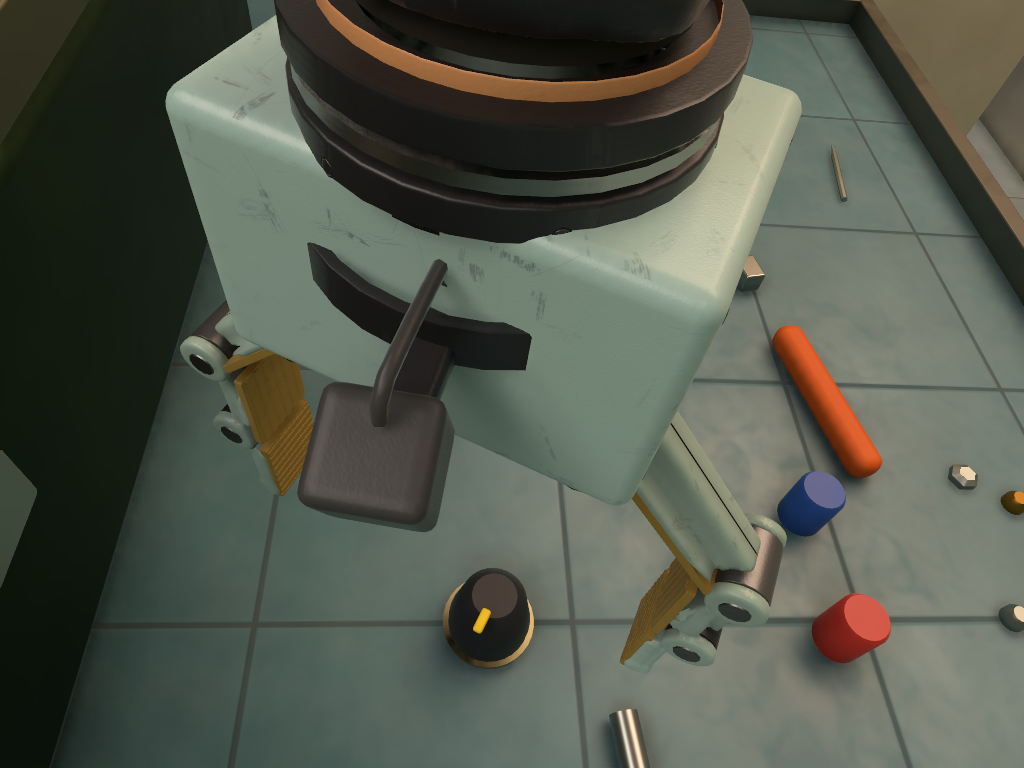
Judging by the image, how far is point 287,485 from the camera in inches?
13.69

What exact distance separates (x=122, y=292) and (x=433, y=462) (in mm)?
346

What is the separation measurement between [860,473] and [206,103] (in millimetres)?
473

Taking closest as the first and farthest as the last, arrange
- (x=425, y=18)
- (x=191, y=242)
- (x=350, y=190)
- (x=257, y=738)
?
(x=425, y=18), (x=350, y=190), (x=257, y=738), (x=191, y=242)

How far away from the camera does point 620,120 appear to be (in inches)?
4.40

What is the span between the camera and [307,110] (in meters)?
0.13

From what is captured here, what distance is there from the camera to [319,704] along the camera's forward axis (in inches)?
14.91

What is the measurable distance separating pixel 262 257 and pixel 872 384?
20.28 inches

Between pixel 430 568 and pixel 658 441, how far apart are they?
0.991 ft

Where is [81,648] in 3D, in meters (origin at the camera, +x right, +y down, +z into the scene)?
(-0.220, 0.135, 0.366)

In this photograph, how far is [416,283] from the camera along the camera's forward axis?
0.484 ft

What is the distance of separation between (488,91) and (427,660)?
1.153 feet

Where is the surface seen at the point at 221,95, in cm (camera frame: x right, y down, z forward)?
(-5.7, -5.6, 14.0)

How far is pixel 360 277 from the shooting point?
0.485 feet

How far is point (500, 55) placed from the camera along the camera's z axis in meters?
0.11

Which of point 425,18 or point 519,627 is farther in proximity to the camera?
point 519,627

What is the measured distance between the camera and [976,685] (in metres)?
0.42

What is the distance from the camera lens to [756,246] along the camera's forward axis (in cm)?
63.5

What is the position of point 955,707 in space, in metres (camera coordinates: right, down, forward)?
(0.256, 0.187, 0.414)

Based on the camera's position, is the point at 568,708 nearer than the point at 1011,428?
Yes

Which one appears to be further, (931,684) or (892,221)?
(892,221)

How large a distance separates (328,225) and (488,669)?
31.8cm

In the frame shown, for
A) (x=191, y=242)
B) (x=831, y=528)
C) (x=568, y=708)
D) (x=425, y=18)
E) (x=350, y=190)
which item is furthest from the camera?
(x=191, y=242)
